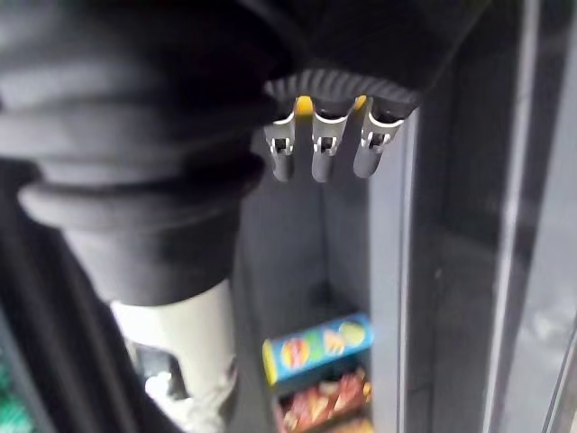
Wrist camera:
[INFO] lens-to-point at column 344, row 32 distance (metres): 0.060
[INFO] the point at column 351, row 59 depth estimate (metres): 0.066
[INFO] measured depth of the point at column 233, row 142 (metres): 0.061
